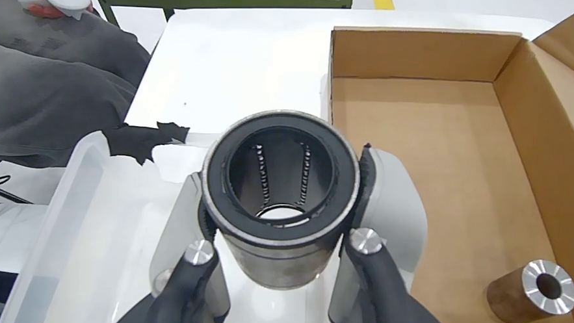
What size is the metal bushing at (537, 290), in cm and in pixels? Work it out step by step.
Physical size ≈ 6.3 cm
Opposite edges: (487, 302), (573, 282)
Apparent size = √((573 − 487)² + (302 − 282)²) = 88 px
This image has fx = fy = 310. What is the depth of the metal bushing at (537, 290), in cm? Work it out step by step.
Distance from the camera = focal length × physical size / apparent size = 310 × 6.3 / 88 = 22.2 cm
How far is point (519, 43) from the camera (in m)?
0.333
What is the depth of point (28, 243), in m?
0.523
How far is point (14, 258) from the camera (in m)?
0.503
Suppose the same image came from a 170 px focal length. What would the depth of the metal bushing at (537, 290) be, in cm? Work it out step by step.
Distance from the camera = focal length × physical size / apparent size = 170 × 6.3 / 88 = 12.2 cm
